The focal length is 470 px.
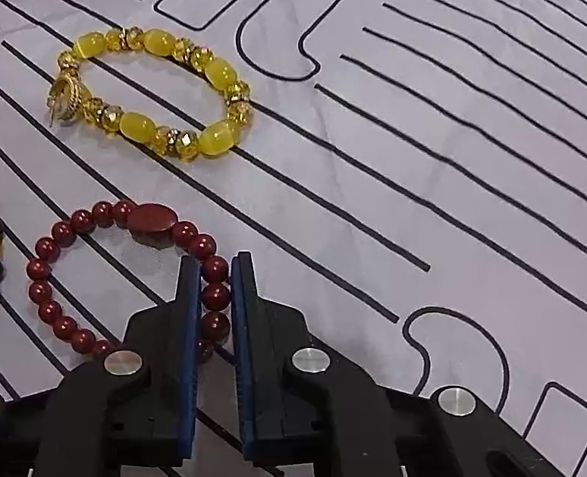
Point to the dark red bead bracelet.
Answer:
(93, 215)

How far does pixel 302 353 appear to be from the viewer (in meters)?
0.081

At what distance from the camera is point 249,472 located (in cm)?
12.1

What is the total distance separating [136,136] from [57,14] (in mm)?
91

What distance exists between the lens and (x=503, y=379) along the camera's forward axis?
0.130 meters

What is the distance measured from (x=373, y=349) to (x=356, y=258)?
2.8 centimetres

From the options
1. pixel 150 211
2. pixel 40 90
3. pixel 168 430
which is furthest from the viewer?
pixel 40 90

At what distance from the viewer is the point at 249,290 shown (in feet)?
0.335

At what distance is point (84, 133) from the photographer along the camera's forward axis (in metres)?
0.159

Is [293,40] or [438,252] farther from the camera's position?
[293,40]

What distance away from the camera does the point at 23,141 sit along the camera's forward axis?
0.157m

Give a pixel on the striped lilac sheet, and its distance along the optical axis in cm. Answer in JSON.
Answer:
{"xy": [442, 177], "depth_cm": 15.4}

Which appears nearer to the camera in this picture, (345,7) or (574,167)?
(574,167)

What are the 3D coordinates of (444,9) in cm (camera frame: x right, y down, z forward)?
(7.0, -9.6, 18.2)

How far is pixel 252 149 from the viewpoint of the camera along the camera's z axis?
0.157 m

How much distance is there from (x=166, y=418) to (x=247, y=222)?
0.283ft

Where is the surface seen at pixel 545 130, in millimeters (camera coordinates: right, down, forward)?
(99, -36, 160)

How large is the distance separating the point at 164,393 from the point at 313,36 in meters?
0.150

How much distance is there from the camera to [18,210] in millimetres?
148
